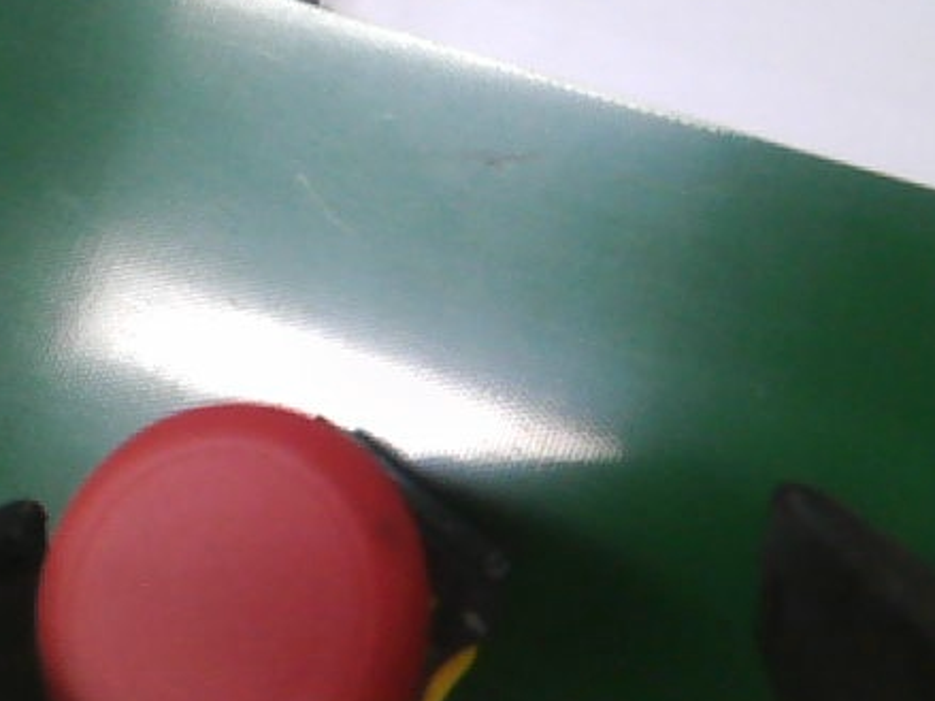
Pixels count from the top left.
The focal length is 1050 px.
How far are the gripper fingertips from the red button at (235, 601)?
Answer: 33 millimetres
